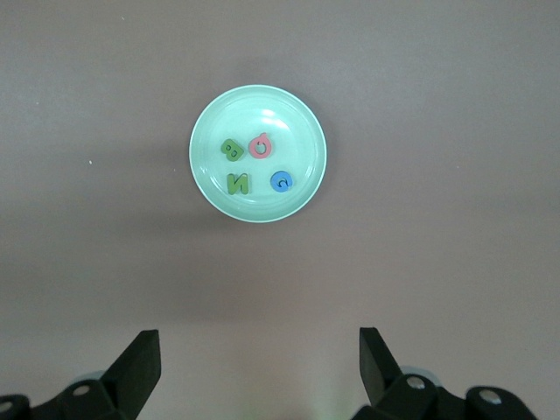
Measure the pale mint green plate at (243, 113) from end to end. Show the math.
Actual size ≈ 19.9 cm
Opposite edges: (189, 153), (326, 153)
Apparent size = 326 - 189 = 137 px
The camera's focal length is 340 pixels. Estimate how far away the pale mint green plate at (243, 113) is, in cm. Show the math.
Depth = focal length × actual size / apparent size = 340 × 19.9 / 137 = 49.4 cm
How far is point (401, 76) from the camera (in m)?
0.477
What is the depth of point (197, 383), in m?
0.635
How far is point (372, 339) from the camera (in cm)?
13.3
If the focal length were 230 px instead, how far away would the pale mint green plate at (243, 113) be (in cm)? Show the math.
Depth = focal length × actual size / apparent size = 230 × 19.9 / 137 = 33.4 cm
